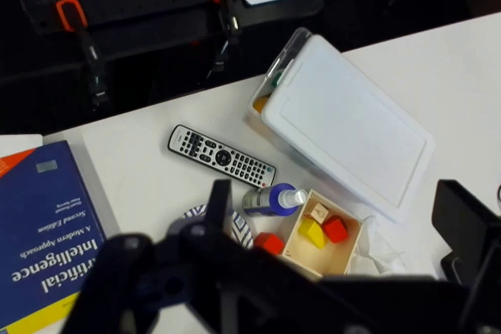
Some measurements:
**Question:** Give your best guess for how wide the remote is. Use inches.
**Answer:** 1.9 inches.

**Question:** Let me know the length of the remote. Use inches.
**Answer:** 8.3 inches.

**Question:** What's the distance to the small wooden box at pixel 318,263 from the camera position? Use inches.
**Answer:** 29.6 inches.

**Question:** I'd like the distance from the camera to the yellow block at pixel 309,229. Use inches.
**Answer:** 29.1 inches.

